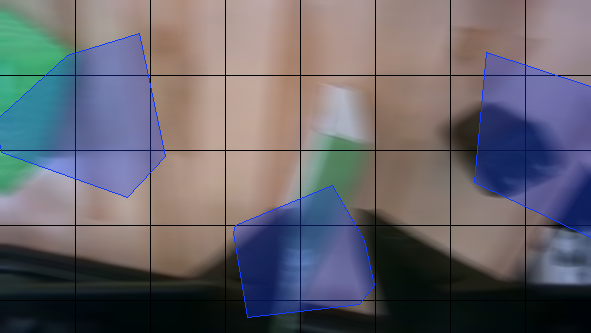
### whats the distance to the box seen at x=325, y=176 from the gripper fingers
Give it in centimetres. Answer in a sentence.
From the fingertips, the distance to the box seen at x=325, y=176 comes to 2.1 cm.

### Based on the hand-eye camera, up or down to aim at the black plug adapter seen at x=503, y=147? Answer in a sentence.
Per the wrist feed, pointing the jaws at the black plug adapter seen at x=503, y=147 needs a move up.

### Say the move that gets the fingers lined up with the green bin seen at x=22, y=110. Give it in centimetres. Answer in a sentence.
You point straight at the green bin seen at x=22, y=110 after moving 15.1 cm left and 3.2 cm up.

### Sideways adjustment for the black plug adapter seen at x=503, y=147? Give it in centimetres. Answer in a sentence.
The left/right displacement of the black plug adapter seen at x=503, y=147 relative to the tool tip is 7.9 cm right.

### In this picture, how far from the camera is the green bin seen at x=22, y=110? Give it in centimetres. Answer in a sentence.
Along the camera's viewing axis, the green bin seen at x=22, y=110 is 15.1 cm out.

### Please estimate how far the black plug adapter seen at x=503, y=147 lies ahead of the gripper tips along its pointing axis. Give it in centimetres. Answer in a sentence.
Only counting the approach direction, the black plug adapter seen at x=503, y=147 is forward of the fingertip plane by 2.8 cm.

